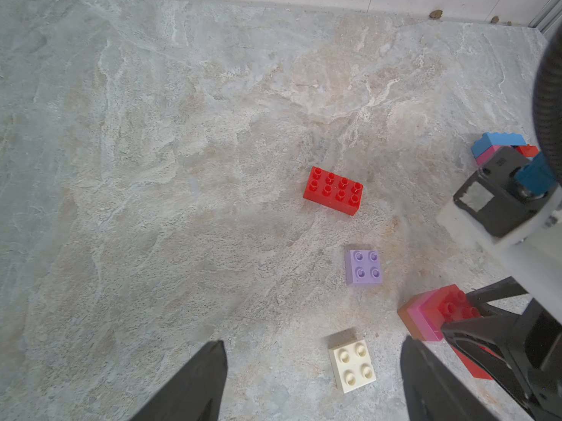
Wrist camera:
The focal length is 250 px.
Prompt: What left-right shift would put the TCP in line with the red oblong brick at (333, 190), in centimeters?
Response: 2.0 centimeters right.

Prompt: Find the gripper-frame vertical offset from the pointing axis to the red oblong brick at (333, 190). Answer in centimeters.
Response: 2.6 centimeters down.

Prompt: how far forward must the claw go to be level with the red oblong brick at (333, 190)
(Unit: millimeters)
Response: About 191 millimeters.

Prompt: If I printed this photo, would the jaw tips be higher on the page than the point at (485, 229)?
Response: No.

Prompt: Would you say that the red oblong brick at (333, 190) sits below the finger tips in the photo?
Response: No.

